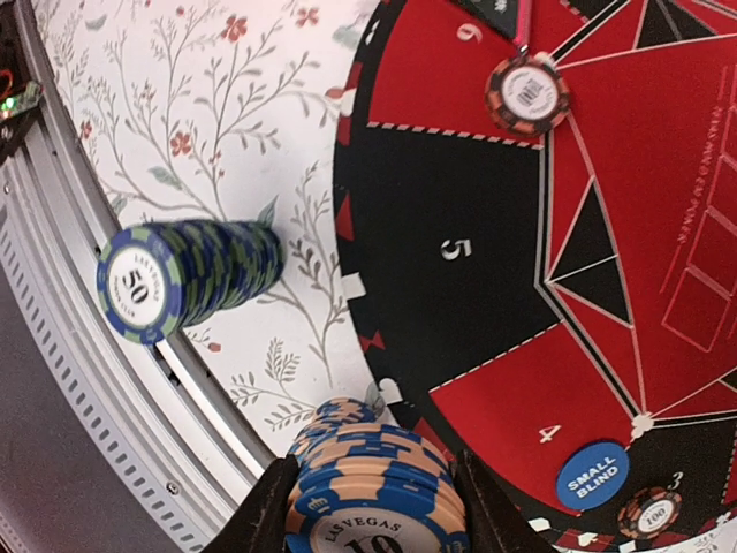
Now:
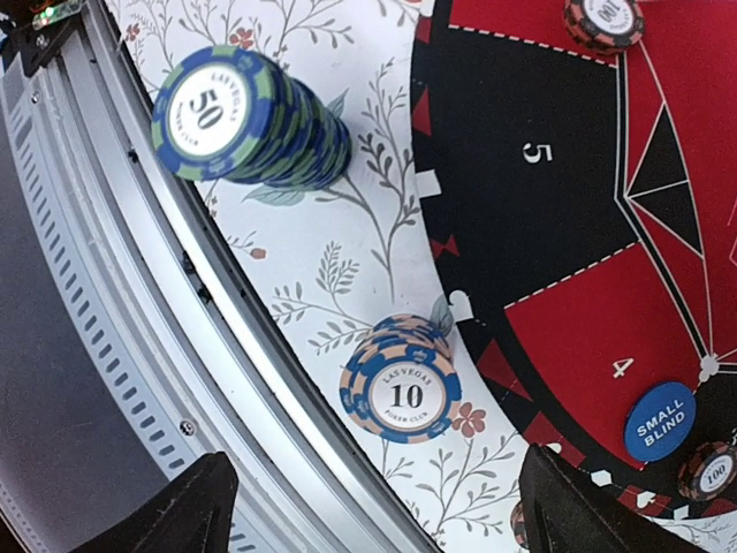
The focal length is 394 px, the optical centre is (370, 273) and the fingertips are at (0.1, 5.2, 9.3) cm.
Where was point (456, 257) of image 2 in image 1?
[382, 350]
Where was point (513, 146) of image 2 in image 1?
[432, 245]
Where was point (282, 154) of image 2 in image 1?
[205, 311]
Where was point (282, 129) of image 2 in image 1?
[199, 297]
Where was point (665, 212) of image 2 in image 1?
[590, 290]
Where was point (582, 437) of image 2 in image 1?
[514, 493]
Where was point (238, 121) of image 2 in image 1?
[160, 301]
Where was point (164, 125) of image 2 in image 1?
[106, 294]
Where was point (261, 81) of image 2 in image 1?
[172, 267]
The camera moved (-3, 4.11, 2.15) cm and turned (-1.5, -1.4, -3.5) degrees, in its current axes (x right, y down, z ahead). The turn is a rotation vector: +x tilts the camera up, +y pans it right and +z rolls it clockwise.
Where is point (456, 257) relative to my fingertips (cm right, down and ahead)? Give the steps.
Same point in image 1: (382, 350)
Lens distortion: small
Corrected for the turn = (382, 350) rotated by (1.5, 1.4, 3.5) degrees = (387, 340)
Parallax in y = 340 - 257 = 83 px
Pixels from centre = 340 - 273 = 67 px
Depth = (focal length * move down - pixels from centre * move ahead) / parallax = (394 * 4.11 - 67 * 2.15) / 83 = (1619.34 - 144.05) / 83 = 1475.29 / 83 = 17.8 cm
Right of the camera = (x - centre x) * depth / focal length = (456 - 370) * 17.8 / 394 = 3.9 cm
Down from the camera = (y - centre y) * depth / focal length = (257 - 273) * 17.8 / 394 = -0.7 cm
Offset = (right, down, depth) - fingertips = (3.9, -0.7, 17.8) - (0.1, 5.2, 9.3) = (3.8, -5.9, 8.5) cm
Would closing now pinch that exact spot? no
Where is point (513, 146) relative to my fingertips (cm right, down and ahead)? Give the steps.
Same point in image 1: (432, 245)
Lens distortion: too large to triangulate
Depth ≈ 16.6 cm
Right of the camera ≈ 6.5 cm
Down from the camera ≈ -5.8 cm
Offset = (right, down, depth) - fingertips = (6.5, -5.8, 16.6) - (0.1, 5.2, 9.3) = (6.4, -11.0, 7.3) cm
Would closing now pinch that exact spot? no
